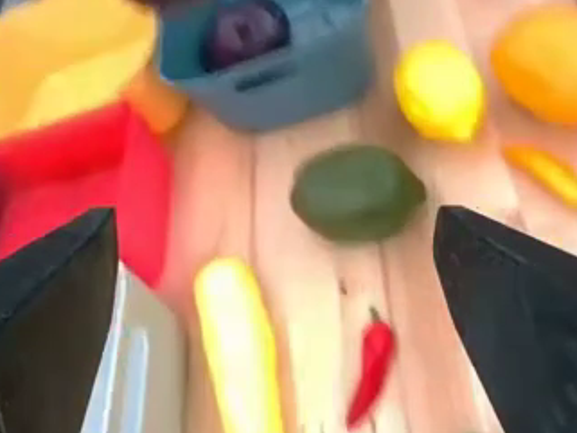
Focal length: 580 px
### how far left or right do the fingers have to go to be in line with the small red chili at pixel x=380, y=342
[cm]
right: 7.0 centimeters

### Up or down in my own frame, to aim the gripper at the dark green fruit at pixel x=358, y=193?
down

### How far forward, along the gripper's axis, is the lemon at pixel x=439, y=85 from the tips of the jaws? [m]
0.227 meters

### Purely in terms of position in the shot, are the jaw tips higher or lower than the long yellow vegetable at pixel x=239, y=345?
higher

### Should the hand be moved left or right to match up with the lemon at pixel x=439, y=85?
right

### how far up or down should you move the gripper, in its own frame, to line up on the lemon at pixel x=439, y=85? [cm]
down: 3.1 centimeters

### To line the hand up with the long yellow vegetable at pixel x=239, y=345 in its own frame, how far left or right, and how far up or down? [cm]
left: 0.2 centimeters, down: 15.3 centimeters

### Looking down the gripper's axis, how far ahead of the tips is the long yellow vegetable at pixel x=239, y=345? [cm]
15.3 centimeters

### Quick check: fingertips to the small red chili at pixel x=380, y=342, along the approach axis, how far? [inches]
5.8 inches

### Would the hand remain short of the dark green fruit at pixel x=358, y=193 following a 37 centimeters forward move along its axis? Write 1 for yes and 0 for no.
0

